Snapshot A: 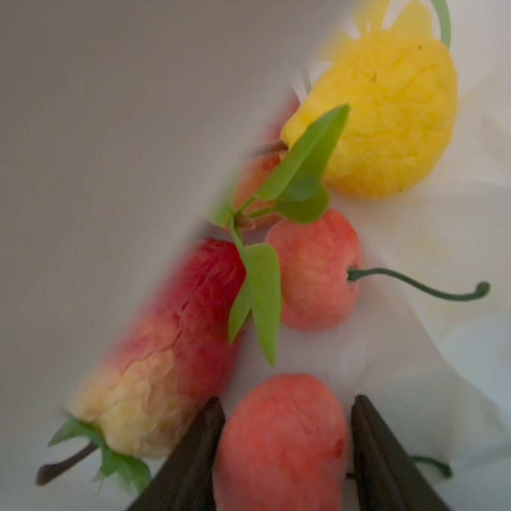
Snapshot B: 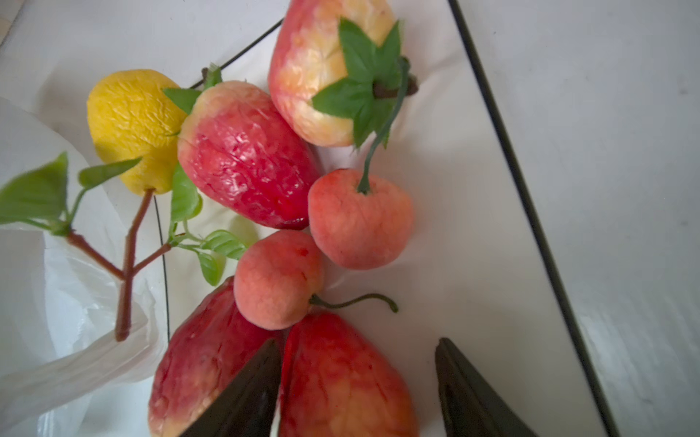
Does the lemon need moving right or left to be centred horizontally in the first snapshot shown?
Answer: left
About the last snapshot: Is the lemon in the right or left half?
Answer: left
